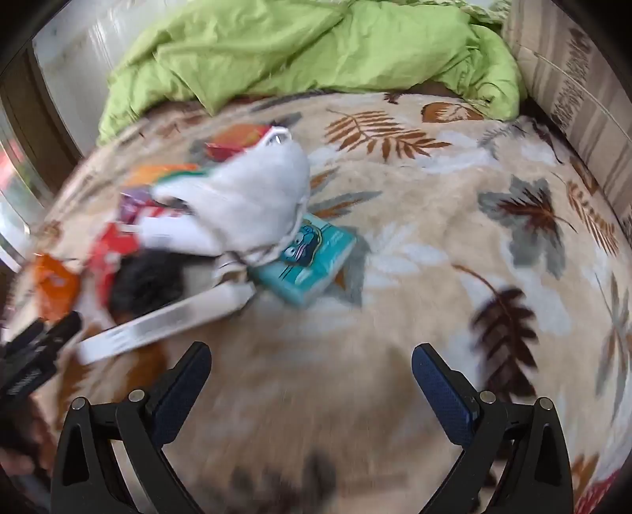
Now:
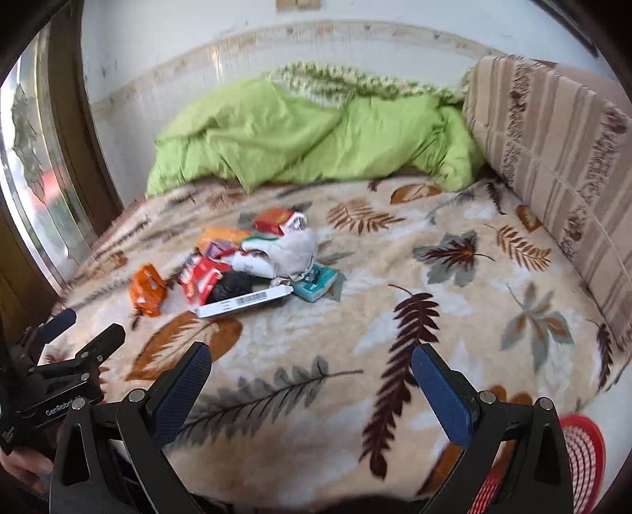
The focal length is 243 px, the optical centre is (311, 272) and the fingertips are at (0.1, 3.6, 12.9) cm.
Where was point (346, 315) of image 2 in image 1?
[375, 343]
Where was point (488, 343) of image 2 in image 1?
[586, 386]
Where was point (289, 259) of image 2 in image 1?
[239, 216]
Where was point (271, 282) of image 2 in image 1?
[215, 266]
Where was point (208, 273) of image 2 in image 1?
[105, 260]
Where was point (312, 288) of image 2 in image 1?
[300, 281]
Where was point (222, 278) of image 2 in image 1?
[119, 272]
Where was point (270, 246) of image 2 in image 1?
[195, 187]
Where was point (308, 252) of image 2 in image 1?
[285, 196]
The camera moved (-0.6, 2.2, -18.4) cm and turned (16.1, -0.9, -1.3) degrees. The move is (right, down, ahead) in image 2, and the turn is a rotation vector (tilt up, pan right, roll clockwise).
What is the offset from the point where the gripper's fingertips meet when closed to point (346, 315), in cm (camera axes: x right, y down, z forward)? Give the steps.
In image 1: (375, 343)
Lens distortion: small
Corrected for the turn = (375, 343) rotated by (-16.1, 0.9, 1.3) degrees = (386, 429)
Parallax in y = 429 - 315 = 114 px
Pixels from centre = 429 - 272 = 157 px
Depth = (focal length × move down - pixels from centre × move ahead) / parallax = (243 × 2.2 - 157 × (-18.4)) / 114 = (534.6 - (-2888.8)) / 114 = 3423.4 / 114 = 30.0 cm
Right of the camera = (x - centre x) × depth / focal length = (346 - 311) × 30.0 / 243 = 4.3 cm
Down from the camera = (y - centre y) × depth / focal length = (315 - 272) × 30.0 / 243 = 5.3 cm
From the fingertips = (right, down, depth) - fingertips = (4.3, 5.3, 30.0) - (0.1, 3.6, 12.9) = (4.2, 1.7, 17.1) cm
Would closing now pinch that exact spot? no
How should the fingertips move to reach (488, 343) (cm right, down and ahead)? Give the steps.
In image 1: (586, 386)
Lens distortion: too large to triangulate
Depth by eye ≈ 22.4 cm
Right of the camera ≈ 21.2 cm
Down from the camera ≈ 8.4 cm
From the fingertips = (right, down, depth) - fingertips = (21.2, 8.4, 22.4) - (0.1, 3.6, 12.9) = (21.1, 4.8, 9.5) cm
Would closing now pinch that exact spot? no
